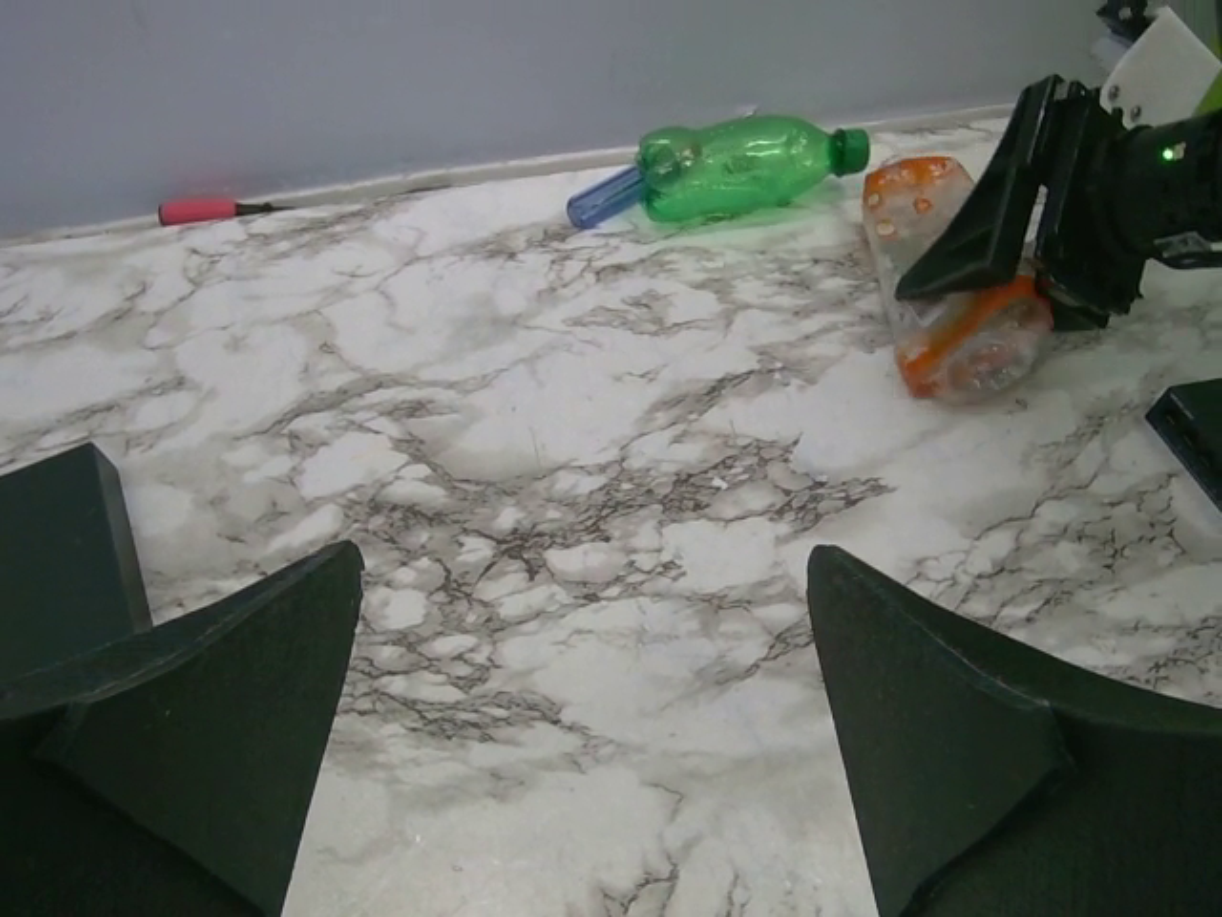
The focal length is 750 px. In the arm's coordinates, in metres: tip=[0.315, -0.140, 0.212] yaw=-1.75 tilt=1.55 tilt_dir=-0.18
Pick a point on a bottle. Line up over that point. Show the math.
Bottle: at (736, 167)
Where the gripper would land: (605, 816)
Gap right in the image ≈ 0.089 m
Gap up in the image ≈ 0.399 m
Image right, in the arm's axes = (cos(yaw), sin(yaw)) = (cos(-1.75), sin(-1.75)) = (-0.178, -0.984)
Image up, in the arm's axes = (-sin(yaw), cos(yaw)) = (0.984, -0.178)
Move = gap right · image right + gap up · image up = 0.089 · (-0.178, -0.984) + 0.399 · (0.984, -0.178) = (0.377, -0.159) m
New position = tip + move = (0.315, -0.140) + (0.377, -0.159) = (0.692, -0.299) m
Length of the move = √(0.377² + (-0.159)²) = 0.409 m
Lined up already (within 0.02 m)? 0.409 ≥ 0.02, so no
